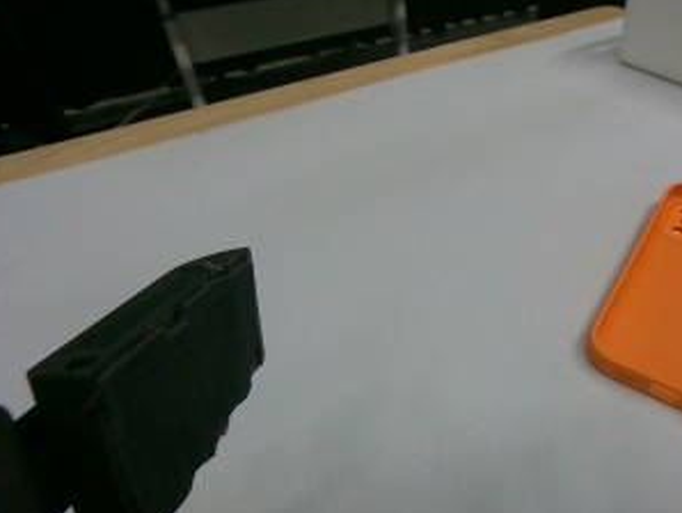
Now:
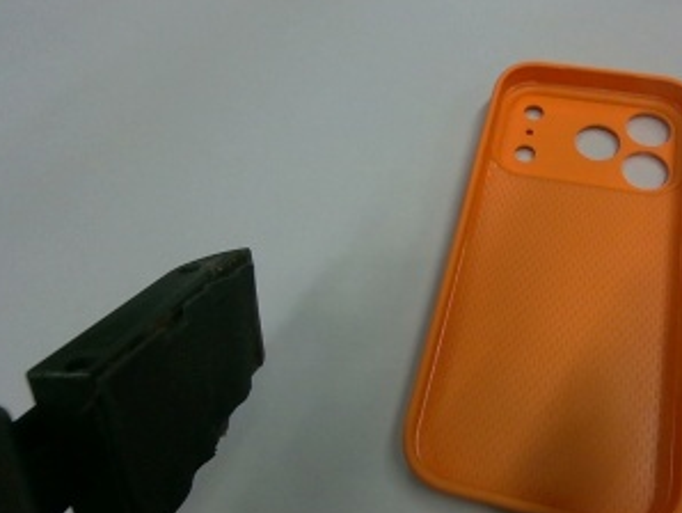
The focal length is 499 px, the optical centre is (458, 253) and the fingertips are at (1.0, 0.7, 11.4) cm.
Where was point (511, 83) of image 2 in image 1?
[675, 193]
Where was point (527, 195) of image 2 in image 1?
[679, 252]
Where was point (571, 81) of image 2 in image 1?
out of view
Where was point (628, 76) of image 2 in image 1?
out of view
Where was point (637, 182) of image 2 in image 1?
out of view
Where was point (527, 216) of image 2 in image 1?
[677, 260]
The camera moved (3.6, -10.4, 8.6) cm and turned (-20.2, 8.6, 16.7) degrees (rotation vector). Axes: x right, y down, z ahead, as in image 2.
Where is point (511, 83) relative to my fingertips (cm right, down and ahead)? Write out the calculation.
In image 1: (675, 193)
Lens distortion: small
Corrected for the turn = (675, 193) rotated by (20.2, -8.6, -16.7) degrees = (559, -48)
Parallax in y = -48 - 83 = -131 px
Pixels from centre = -48 - 253 = -301 px
Depth = (focal length * move down - pixels from centre * move ahead) / parallax = (499 * (-10.4) - (-301) * 8.6) / (-131) = (-5189.6 - (-2588.6)) / (-131) = -2601 / (-131) = 19.9 cm
Right of the camera = (x - centre x) * depth / focal length = (511 - 458) * 19.9 / 499 = 2.1 cm
Down from the camera = (y - centre y) * depth / focal length = (83 - 253) * 19.9 / 499 = -6.8 cm
From the fingertips = (right, down, depth) - fingertips = (2.1, -6.8, 19.9) - (1.0, 0.7, 11.4) = (1.1, -7.5, 8.5) cm
If I closed now, would that point be between the fingertips? no
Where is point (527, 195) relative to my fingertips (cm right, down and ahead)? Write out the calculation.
In image 1: (679, 252)
Lens distortion: small
Corrected for the turn = (679, 252) rotated by (20.2, -8.6, -16.7) degrees = (574, 19)
Parallax in y = 19 - 195 = -176 px
Pixels from centre = 19 - 253 = -234 px
Depth = (focal length * move down - pixels from centre * move ahead) / parallax = (499 * (-10.4) - (-234) * 8.6) / (-176) = (-5189.6 - (-2012.4)) / (-176) = -3177.2 / (-176) = 18.1 cm
Right of the camera = (x - centre x) * depth / focal length = (527 - 458) * 18.1 / 499 = 2.5 cm
Down from the camera = (y - centre y) * depth / focal length = (195 - 253) * 18.1 / 499 = -2.1 cm
From the fingertips = (right, down, depth) - fingertips = (2.5, -2.1, 18.1) - (1.0, 0.7, 11.4) = (1.5, -2.8, 6.7) cm
If I closed now, would that point be between the fingertips? no
